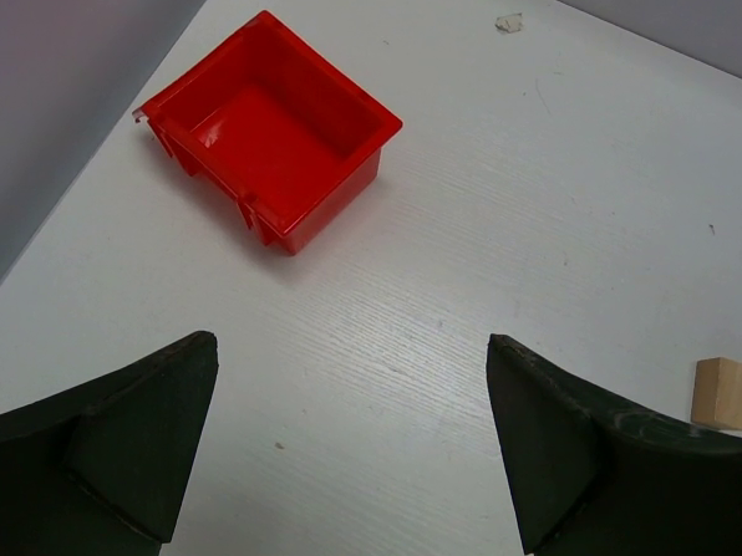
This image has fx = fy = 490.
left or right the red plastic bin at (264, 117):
left
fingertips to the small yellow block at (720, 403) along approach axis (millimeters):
82
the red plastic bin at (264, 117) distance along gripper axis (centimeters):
30.3
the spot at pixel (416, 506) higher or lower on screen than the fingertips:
lower
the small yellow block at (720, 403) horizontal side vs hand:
right
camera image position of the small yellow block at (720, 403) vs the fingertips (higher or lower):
lower
